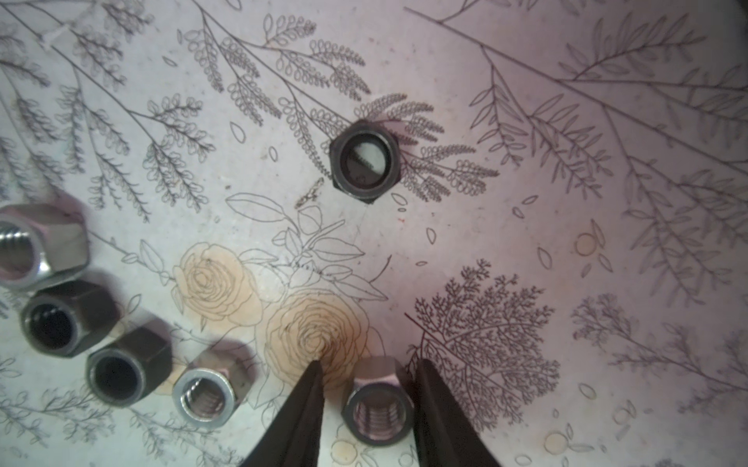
1. Looking at this wrist camera image, in which direction, left or right, would the dark hex nut at (128, 368) have to be shifted to sit in line with the gripper?
a: left b: right
b
2. is the grey hex nut at (68, 316) on the right or left of the robot hand in this shot?
a: left b: right
a
3. Should the gripper go down or up in the frame to widen its gap from the grey hex nut at (68, 316)?
a: down b: up
a
